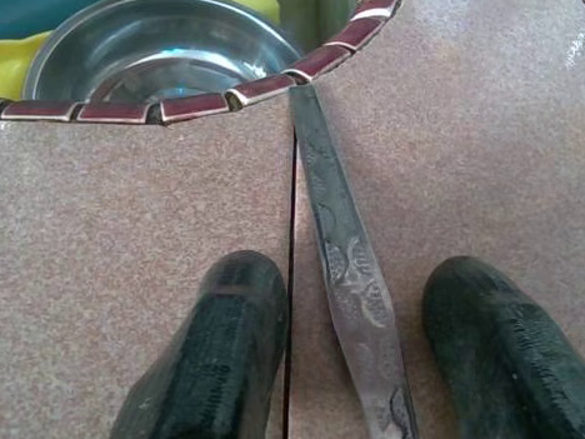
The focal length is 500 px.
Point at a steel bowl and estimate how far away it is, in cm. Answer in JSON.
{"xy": [146, 45], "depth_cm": 27.2}
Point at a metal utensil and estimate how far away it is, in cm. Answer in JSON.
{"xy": [360, 304], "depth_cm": 10.2}
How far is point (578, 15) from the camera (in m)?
0.167
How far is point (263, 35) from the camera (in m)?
0.275
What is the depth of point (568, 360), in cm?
6.8
